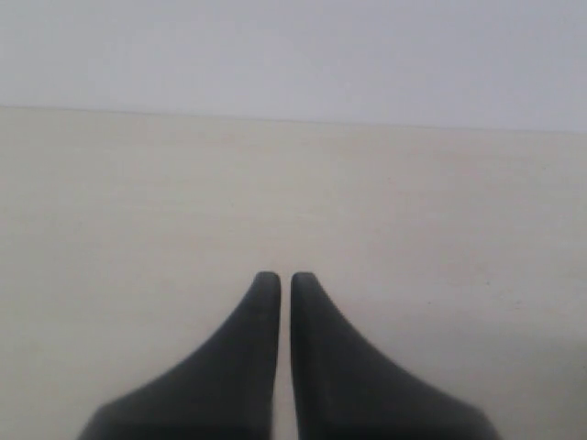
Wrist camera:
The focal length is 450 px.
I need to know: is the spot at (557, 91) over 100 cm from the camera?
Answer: no
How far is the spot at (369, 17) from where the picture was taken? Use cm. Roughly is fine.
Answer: 57 cm
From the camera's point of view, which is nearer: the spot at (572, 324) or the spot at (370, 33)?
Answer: the spot at (572, 324)
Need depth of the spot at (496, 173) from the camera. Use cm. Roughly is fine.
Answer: 55 cm
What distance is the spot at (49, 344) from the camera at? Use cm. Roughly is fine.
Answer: 33 cm
